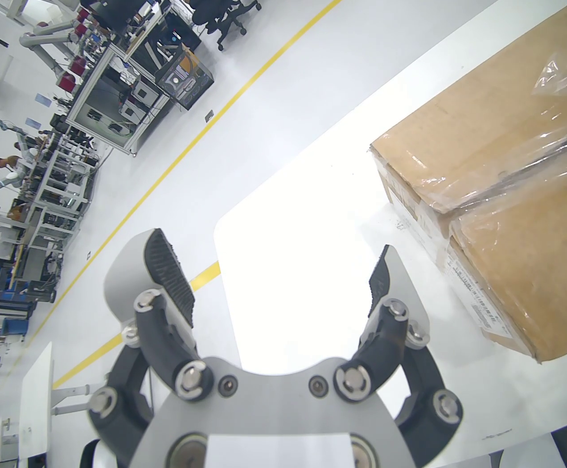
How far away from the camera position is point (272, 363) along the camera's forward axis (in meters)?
0.40

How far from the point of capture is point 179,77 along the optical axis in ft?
7.28

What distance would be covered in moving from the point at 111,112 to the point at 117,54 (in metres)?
0.82

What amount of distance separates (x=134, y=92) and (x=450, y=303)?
353.4 centimetres

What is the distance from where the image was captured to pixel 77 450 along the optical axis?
171.1cm

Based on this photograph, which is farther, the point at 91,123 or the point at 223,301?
the point at 91,123

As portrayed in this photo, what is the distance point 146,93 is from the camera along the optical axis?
8.221 ft

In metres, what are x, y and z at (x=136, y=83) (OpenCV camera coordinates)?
(-1.789, -1.838, 2.432)

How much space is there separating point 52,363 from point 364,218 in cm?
176.3

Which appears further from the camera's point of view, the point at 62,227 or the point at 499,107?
the point at 62,227

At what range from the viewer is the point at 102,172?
3.76 metres

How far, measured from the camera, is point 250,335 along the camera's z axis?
0.44 m

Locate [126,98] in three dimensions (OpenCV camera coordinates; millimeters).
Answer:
(-1973, -1703, 2505)

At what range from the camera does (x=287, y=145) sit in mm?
1432

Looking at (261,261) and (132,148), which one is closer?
(261,261)

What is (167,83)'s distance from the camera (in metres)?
2.22

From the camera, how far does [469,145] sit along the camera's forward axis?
0.628 feet

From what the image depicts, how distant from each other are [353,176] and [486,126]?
0.813 feet

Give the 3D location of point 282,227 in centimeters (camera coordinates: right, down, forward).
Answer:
(-0.2, -1.3, 48.3)

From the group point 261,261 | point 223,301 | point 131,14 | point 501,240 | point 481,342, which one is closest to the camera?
point 501,240

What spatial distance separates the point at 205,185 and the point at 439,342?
6.028 ft

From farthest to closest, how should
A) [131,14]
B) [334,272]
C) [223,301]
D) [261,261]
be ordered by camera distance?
[131,14], [223,301], [261,261], [334,272]

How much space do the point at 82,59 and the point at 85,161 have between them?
86.43 inches
